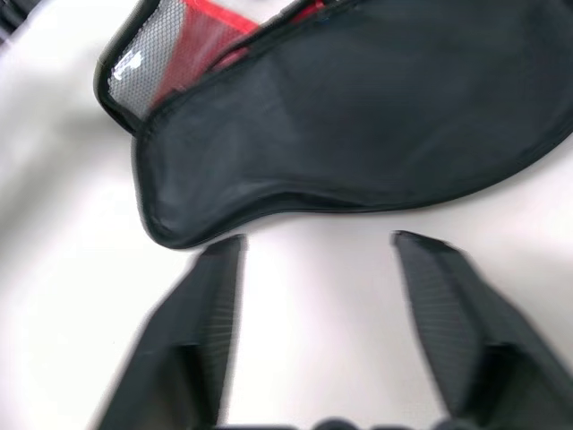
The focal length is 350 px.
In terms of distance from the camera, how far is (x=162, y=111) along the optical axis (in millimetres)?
259

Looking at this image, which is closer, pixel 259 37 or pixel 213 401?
pixel 213 401

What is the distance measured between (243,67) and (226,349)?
216 millimetres

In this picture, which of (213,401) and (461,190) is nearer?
(213,401)

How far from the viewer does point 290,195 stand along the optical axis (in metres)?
0.185

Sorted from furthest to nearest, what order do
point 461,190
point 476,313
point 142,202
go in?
point 142,202, point 461,190, point 476,313

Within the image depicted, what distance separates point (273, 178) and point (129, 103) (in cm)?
17.0

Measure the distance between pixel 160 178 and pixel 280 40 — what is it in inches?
4.91

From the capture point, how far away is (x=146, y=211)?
0.226 m

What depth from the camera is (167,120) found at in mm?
257

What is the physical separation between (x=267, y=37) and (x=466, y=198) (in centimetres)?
17.2

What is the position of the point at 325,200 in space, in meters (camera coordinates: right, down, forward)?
(0.022, -0.007, 0.175)

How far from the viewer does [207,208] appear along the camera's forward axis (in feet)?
0.680

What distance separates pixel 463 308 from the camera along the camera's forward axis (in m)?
0.066

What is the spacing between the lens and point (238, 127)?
0.228 metres

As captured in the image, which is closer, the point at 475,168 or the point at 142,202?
the point at 475,168

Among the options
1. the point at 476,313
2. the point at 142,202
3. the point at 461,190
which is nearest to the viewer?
the point at 476,313

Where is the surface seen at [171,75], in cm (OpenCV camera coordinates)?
(-8.8, -11.1, 28.1)

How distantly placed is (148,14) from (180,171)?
0.146m

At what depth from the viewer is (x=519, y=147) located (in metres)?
0.145

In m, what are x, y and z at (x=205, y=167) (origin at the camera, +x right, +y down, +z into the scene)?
(-0.048, -0.029, 0.224)

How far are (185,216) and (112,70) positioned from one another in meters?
0.161

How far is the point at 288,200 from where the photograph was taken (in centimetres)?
18.6
